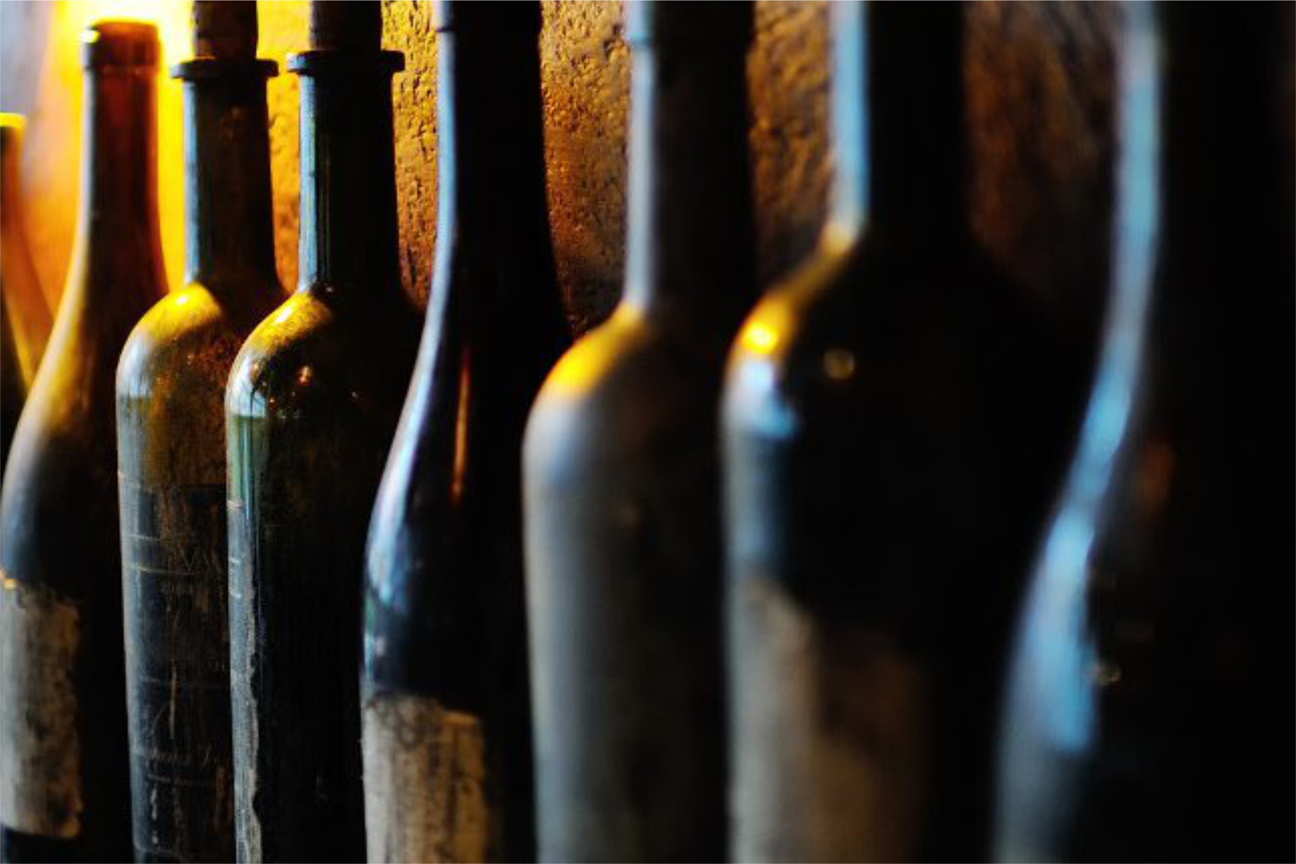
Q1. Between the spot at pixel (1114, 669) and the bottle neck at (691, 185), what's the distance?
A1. 15.9 cm

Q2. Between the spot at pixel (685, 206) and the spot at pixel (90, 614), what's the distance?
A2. 33.4 cm

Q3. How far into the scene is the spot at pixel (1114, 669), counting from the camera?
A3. 51.9 cm

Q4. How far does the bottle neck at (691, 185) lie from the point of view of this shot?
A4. 60.8 cm

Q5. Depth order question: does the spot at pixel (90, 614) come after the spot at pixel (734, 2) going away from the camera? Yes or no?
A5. Yes

